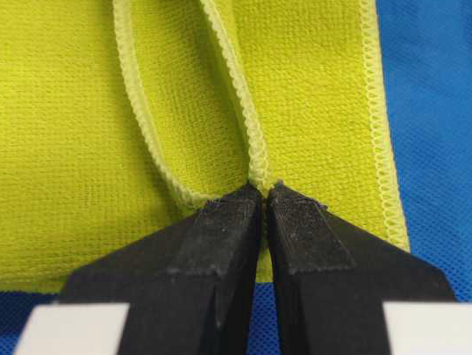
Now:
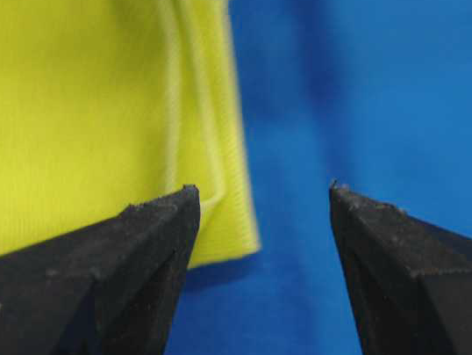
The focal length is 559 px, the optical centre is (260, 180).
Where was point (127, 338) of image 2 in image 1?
on the gripper
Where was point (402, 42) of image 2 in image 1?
out of view
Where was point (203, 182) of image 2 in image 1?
[344, 147]
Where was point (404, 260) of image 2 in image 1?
on the gripper
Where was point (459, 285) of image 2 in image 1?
on the gripper
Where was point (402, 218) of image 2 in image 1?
on the gripper
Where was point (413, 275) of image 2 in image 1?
on the gripper
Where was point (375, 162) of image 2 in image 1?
out of view
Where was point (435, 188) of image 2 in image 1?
out of view
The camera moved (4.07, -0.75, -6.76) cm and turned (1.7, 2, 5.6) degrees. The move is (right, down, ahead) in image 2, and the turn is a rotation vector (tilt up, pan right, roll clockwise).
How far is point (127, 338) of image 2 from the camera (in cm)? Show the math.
In image 1: it moves with the camera, so can't triangulate
Depth ≈ 12.6 cm
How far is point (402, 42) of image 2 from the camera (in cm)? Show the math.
In image 1: out of view, so can't triangulate
Depth ≈ 25.4 cm
